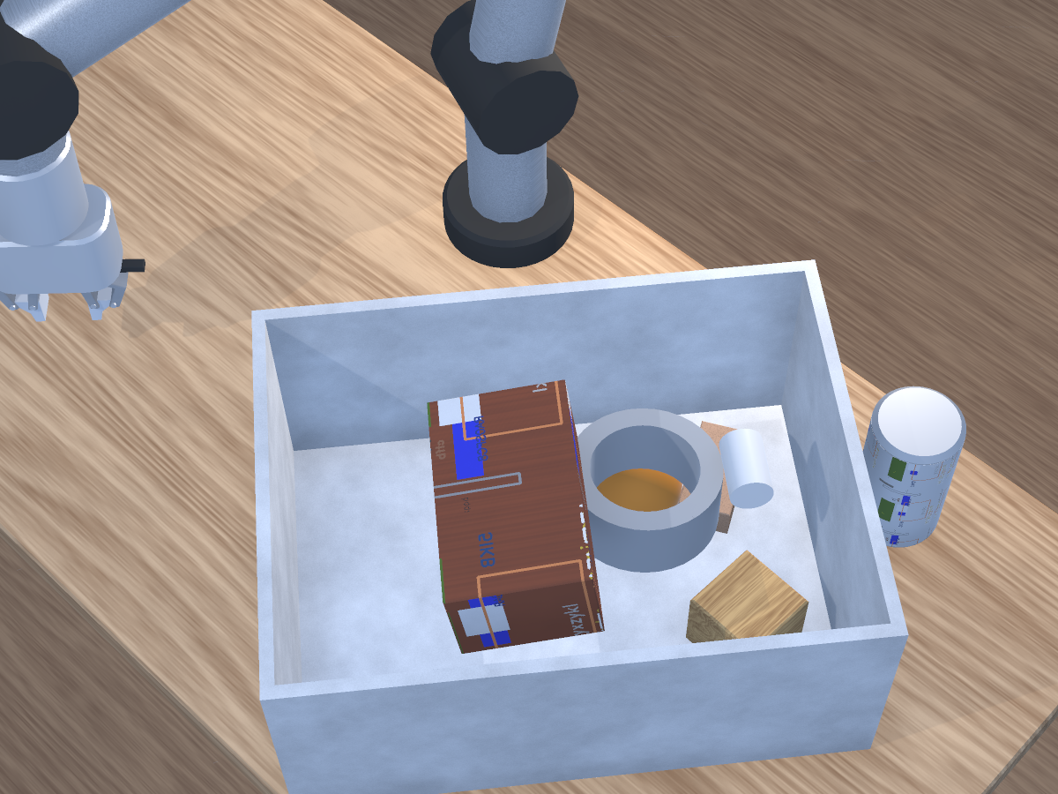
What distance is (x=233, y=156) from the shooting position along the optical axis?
5.218ft

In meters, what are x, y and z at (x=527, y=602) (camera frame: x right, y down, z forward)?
(-0.001, 0.128, 1.133)

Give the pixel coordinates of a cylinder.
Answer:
(746, 468)

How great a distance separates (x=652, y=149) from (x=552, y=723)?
1.388 metres

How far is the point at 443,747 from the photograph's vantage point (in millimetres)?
1191

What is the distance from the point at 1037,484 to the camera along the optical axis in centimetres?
213.6

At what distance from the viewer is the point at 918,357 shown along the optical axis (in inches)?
88.34

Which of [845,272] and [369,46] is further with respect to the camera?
[845,272]

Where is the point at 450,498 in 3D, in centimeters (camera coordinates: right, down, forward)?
(-5.1, 6.5, 116.9)

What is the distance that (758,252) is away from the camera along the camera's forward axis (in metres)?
2.342

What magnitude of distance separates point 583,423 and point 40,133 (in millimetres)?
470

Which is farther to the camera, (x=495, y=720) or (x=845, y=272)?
(x=845, y=272)

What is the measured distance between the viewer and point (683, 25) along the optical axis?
8.469 feet

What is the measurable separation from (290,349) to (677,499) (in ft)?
0.988

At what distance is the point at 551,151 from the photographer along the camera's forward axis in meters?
2.448

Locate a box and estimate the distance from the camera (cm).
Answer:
[512,518], 115.3 cm

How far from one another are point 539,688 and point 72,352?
0.549 metres

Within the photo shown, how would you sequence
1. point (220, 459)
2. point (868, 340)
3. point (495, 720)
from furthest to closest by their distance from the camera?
point (868, 340)
point (220, 459)
point (495, 720)

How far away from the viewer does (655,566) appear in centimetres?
124.8
